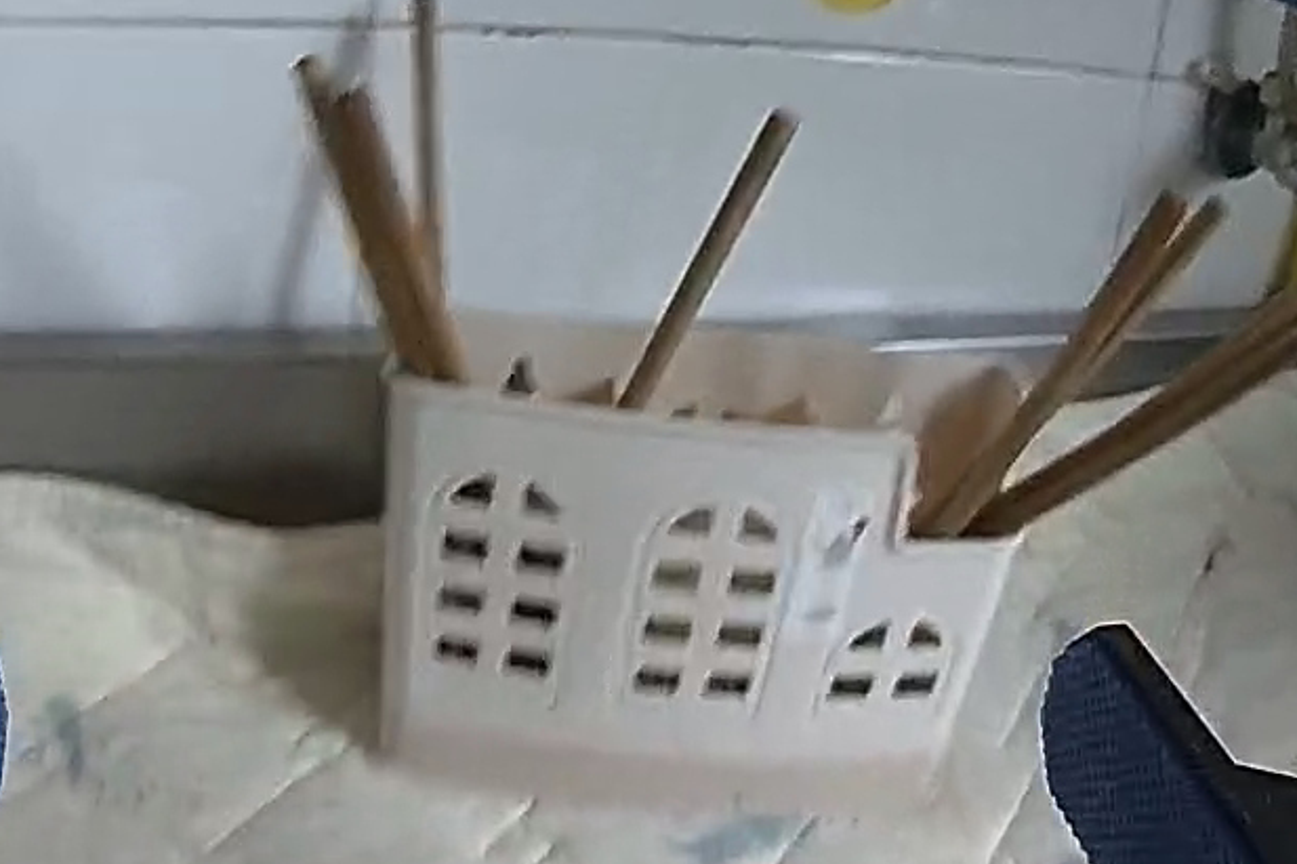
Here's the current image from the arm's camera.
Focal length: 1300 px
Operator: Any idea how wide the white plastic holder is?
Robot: About 0.19 metres across.
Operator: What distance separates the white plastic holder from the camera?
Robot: Estimated at 0.37 metres.
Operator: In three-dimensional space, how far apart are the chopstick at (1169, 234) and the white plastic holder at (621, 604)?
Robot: 0.19 metres or so.
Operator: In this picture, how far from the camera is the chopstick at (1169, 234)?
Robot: About 0.29 metres from the camera.
